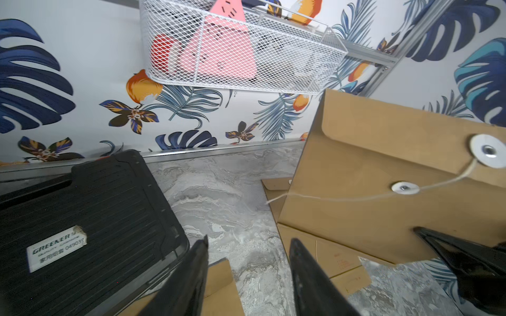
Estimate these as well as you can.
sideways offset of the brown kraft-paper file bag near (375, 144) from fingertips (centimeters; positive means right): 13
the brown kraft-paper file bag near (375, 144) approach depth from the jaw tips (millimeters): 105
